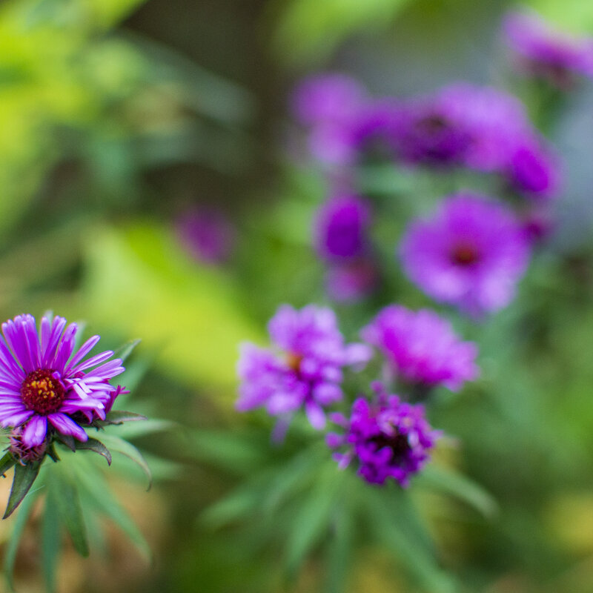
Query: Guess how far the spot at 346,216 is from the lens. I need it in centimetres.
Result: 26.9cm
Query: What is the Euclidean distance between the spot at 303,378 and the narrow green leaf seen at 310,524? I need it in centimetres.
Result: 3.7cm
Query: distance from camera to the narrow green leaf seen at 310,524? I need it in centimetres.
Result: 21.5cm
Query: the depth at the spot at 303,378? I need it in centimetres.
Result: 20.5cm
Query: How far does the spot at 346,216 sit from the spot at 502,230? I need it in centimetres.
Result: 4.6cm
Query: what depth is the spot at 502,230 at
I need it in centimetres.
Result: 25.0cm
